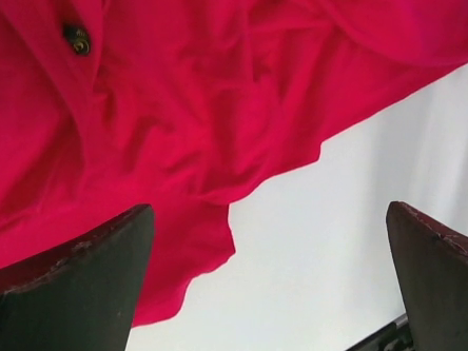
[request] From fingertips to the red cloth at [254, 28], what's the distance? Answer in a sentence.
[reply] The gap from the gripper tips to the red cloth at [254, 28] is around 0.149 metres.
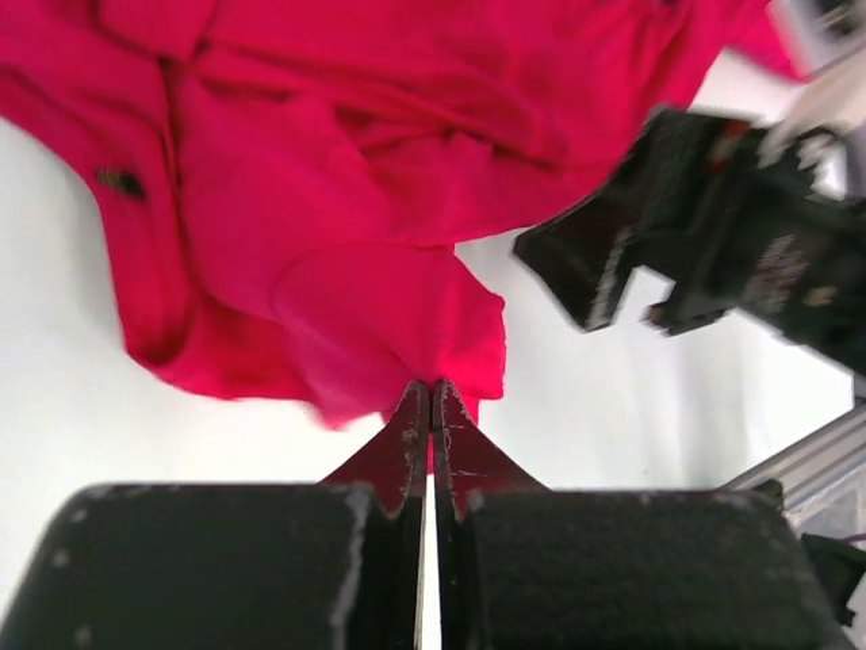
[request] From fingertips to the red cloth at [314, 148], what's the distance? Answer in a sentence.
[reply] The gap from the gripper tips to the red cloth at [314, 148] is around 0.209 metres.
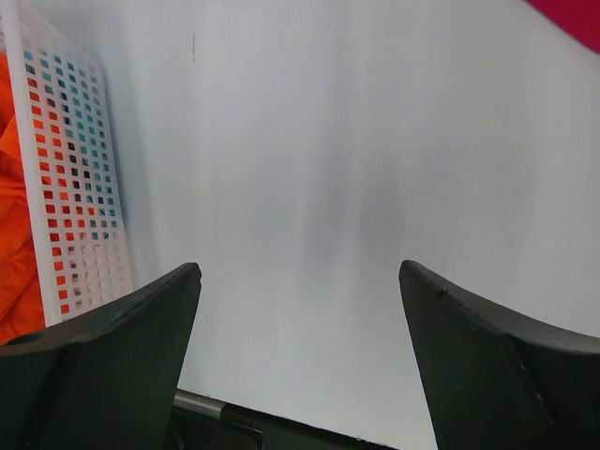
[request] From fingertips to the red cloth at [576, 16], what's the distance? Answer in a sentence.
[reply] The gap from the gripper tips to the red cloth at [576, 16] is around 0.226 metres.
